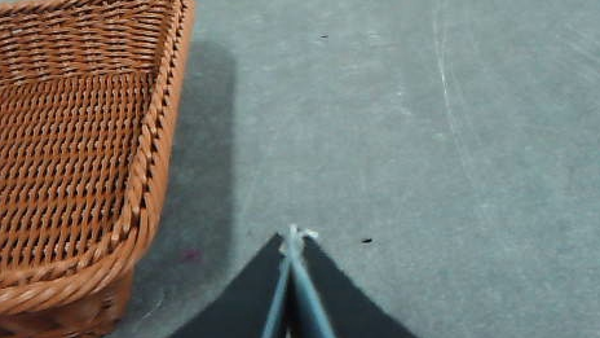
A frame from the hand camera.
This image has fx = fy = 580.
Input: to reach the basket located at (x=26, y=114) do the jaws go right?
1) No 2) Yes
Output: 1) No
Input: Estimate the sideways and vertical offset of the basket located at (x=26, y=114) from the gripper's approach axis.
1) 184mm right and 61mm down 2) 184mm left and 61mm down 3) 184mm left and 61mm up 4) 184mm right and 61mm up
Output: 2) 184mm left and 61mm down
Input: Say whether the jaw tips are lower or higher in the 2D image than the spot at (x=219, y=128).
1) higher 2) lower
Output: 2) lower
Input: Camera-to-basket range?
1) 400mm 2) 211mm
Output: 1) 400mm
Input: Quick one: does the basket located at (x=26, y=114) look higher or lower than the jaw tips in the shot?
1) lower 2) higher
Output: 2) higher
